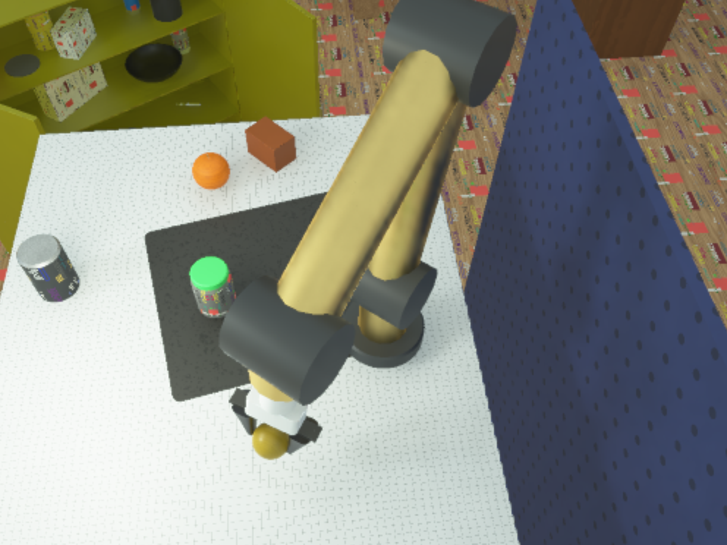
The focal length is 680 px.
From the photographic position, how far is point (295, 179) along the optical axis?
1.391 metres

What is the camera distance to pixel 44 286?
115.5 cm

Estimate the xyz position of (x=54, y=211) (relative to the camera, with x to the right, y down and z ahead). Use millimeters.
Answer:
(-607, -120, 1327)

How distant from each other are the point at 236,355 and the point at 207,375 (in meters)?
0.384

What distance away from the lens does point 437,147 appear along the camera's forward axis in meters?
0.856

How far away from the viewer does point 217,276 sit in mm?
1121

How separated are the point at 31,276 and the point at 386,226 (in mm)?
688

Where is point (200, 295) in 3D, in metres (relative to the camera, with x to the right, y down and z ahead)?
(-0.273, 0.038, 1.131)

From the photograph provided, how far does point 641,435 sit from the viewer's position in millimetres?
1017

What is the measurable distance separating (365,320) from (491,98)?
6.355 ft

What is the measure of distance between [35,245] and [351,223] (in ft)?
2.172

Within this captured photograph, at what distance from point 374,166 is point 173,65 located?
1.714 metres

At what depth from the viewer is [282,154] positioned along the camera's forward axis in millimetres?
1379

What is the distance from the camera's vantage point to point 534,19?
4.484 ft

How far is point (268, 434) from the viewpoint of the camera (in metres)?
0.932

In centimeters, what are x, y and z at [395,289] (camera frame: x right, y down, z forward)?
(4.5, 2.5, 99.2)

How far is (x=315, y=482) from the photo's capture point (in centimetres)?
101.9

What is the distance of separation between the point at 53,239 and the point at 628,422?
0.979 m
